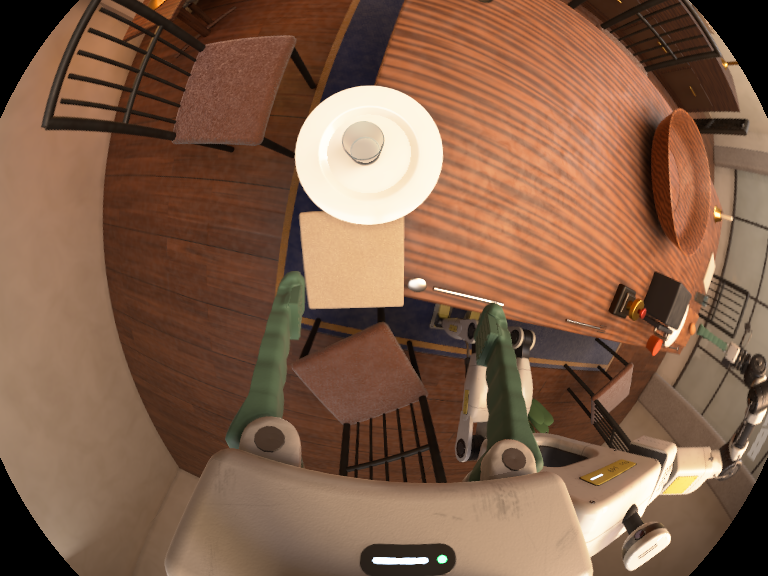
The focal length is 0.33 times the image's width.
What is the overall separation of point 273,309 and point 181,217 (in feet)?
5.388

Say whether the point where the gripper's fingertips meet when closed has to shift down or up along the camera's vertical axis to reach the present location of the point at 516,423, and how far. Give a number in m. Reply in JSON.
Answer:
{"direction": "down", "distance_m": 0.039}

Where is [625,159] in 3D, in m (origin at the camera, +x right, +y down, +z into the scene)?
(0.747, -0.398, 0.451)

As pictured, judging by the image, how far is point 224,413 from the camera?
173.4 cm

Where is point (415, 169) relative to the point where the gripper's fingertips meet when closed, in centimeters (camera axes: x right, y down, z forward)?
(5.6, -25.1, 29.1)

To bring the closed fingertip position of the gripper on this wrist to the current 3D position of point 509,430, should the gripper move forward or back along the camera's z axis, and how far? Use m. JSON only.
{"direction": "back", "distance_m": 0.100}

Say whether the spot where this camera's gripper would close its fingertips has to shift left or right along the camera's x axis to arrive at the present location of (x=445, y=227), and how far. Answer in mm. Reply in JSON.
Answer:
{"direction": "right", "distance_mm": 126}

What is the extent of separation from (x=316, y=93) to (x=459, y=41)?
2.969 ft

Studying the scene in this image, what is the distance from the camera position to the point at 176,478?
6.928ft

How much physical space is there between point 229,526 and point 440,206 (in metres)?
0.551

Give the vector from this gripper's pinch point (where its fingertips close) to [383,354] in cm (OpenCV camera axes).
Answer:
(-0.9, 24.6, 78.7)

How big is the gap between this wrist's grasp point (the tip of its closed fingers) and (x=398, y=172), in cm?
39.1

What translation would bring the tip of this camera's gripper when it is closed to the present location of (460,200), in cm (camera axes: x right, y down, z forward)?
(15.8, -20.1, 32.9)

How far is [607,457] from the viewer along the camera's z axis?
36.6cm

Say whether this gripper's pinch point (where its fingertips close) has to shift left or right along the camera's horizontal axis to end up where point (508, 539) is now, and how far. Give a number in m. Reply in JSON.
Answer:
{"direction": "right", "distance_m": 0.021}

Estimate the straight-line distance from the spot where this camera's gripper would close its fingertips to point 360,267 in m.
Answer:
0.370

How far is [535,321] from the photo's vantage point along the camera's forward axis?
620mm

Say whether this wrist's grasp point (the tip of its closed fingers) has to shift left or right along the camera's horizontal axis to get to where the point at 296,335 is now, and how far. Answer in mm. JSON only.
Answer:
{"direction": "left", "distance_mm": 59}

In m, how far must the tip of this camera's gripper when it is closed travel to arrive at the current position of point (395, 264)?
0.367

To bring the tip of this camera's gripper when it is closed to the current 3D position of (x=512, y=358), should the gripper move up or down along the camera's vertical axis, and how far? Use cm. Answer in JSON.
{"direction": "down", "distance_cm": 2.4}
